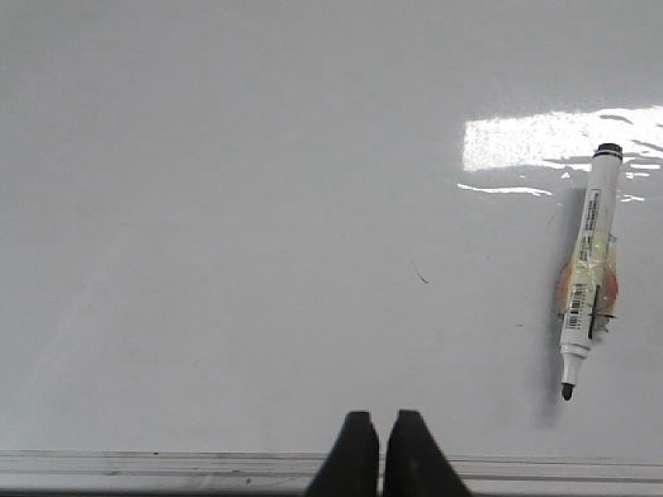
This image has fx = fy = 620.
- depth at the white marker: 12.5 in
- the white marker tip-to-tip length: 5.6 in
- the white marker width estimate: 0.6 in
